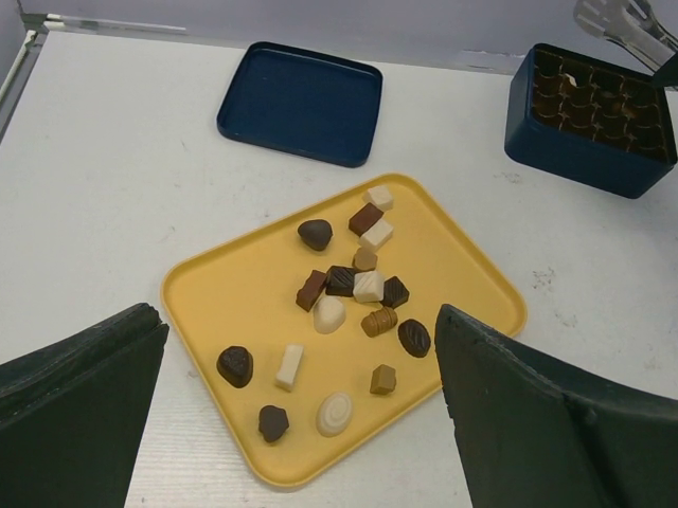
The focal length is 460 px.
Query: What's the approach distance from the fingertips to the yellow tray @ (222, 296)?
A) 7.0 centimetres
B) 10.6 centimetres
C) 16.1 centimetres
Result: C
Query: Relative to the gripper, how far over to the left or right is the yellow tray @ (222, 296)?
A) 7.8 centimetres right
B) 7.8 centimetres left
Result: B
